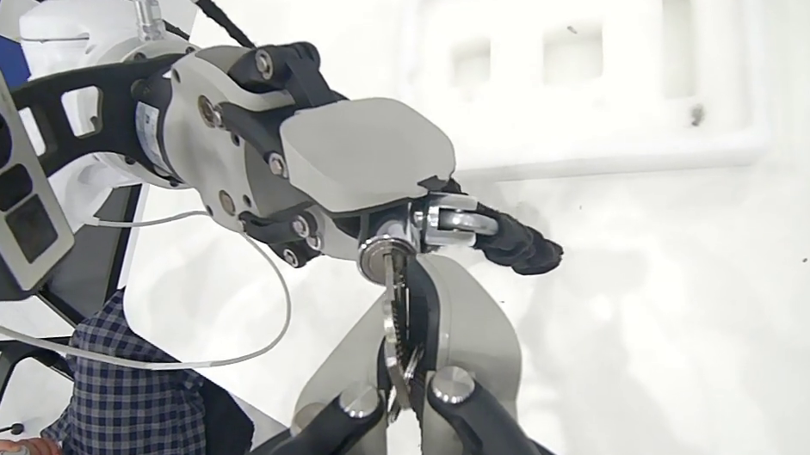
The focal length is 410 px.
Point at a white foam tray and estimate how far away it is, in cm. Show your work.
Location: (589, 44)
Edges: (400, 59), (763, 34)
Apparent size = √((763 - 400)² + (59 - 34)²) = 364 px
Actual size ≈ 30.9 cm
Depth = focal length · actual size / apparent size = 410 · 30.9 / 364 = 34.8 cm
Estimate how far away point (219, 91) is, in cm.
14.6
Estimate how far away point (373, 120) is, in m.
0.13
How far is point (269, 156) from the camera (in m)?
0.14
